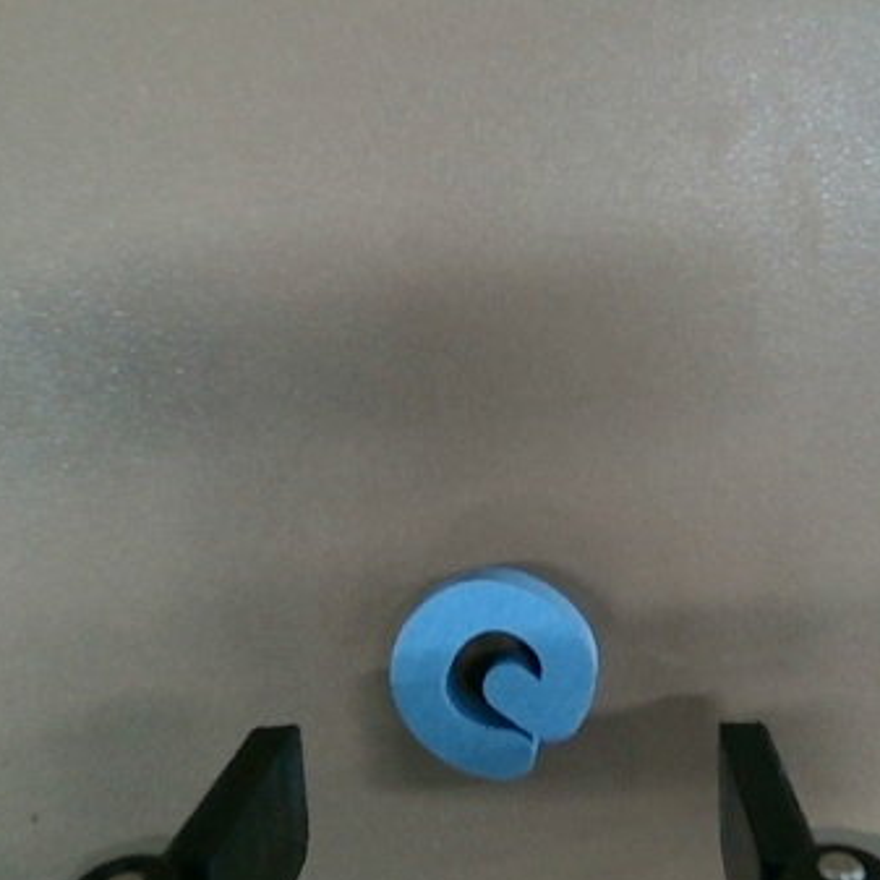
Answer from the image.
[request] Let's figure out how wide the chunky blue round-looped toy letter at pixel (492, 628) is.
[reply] Just about 3.3 cm.
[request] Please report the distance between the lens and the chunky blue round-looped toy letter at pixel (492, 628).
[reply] Around 15.7 cm.
